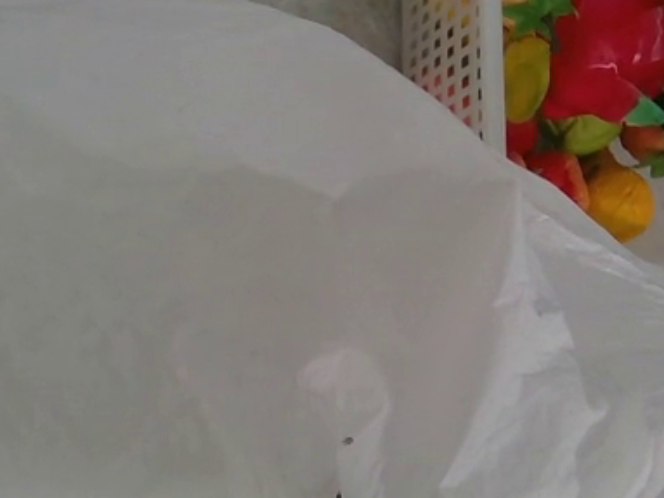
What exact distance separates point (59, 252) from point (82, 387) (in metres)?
0.055

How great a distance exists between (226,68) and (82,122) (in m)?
0.063

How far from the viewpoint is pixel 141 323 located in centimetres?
28.7

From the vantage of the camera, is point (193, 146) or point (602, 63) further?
point (602, 63)

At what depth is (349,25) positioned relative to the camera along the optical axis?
401 millimetres

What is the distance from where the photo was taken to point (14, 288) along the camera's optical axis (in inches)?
10.52

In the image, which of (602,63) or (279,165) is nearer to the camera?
(279,165)

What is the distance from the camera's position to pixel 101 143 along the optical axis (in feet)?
0.910

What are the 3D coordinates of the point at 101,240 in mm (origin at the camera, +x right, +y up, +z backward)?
(-94, 3, -283)

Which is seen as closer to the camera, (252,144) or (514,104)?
(252,144)

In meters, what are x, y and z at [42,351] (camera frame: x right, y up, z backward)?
(-0.113, -0.040, -0.268)

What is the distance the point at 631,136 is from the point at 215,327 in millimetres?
270

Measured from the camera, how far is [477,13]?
12.97 inches

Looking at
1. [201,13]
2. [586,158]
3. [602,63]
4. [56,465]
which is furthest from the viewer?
[586,158]

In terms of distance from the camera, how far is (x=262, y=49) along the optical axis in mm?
300

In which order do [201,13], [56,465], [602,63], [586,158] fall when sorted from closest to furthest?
[56,465] → [201,13] → [602,63] → [586,158]

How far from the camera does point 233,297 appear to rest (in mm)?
293

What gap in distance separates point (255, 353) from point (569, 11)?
0.249m

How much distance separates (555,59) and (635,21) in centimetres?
4.4

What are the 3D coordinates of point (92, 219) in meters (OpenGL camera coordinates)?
(-0.097, 0.012, -0.281)

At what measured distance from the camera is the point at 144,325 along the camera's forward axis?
0.287m

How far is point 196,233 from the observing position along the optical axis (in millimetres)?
291

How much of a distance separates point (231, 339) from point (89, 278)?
63 millimetres
